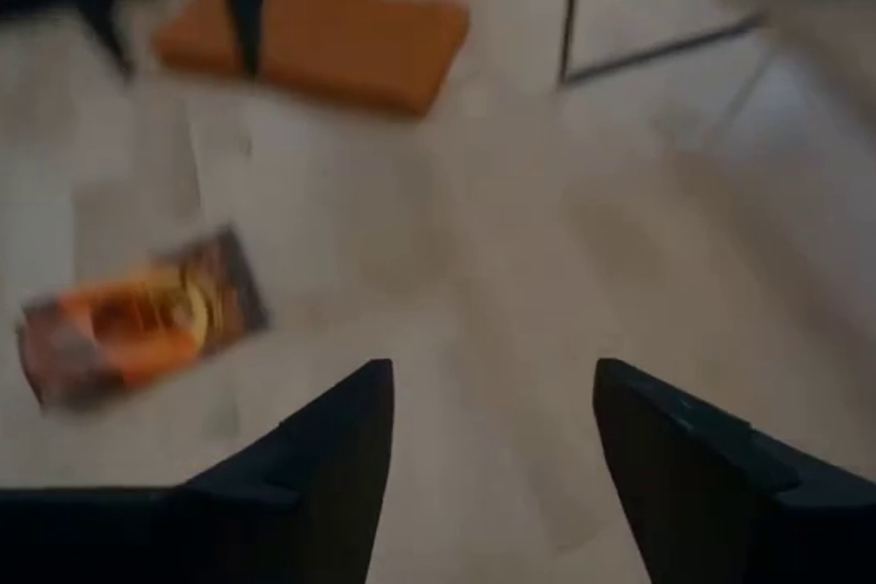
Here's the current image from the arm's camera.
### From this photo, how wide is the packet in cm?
6.4 centimetres

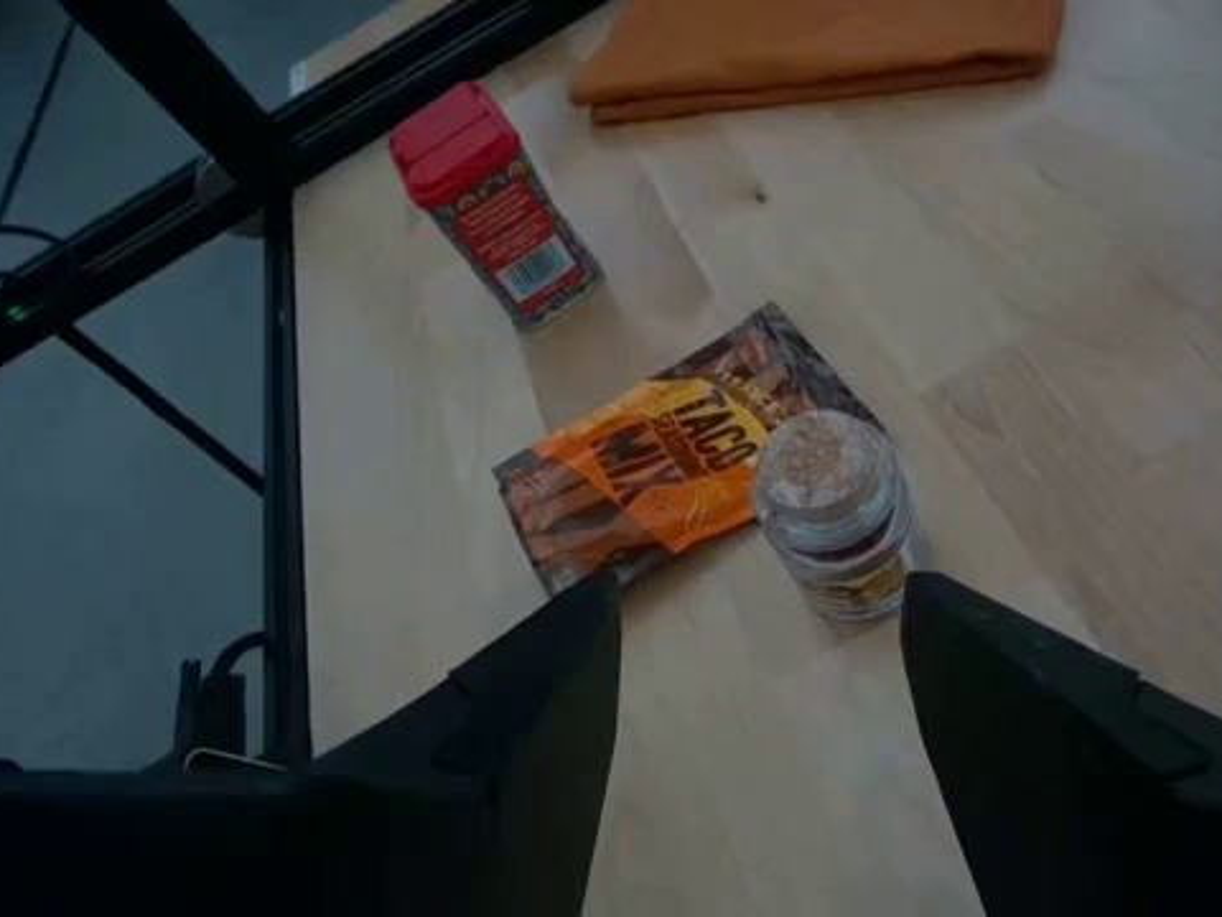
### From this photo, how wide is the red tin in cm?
4.2 centimetres

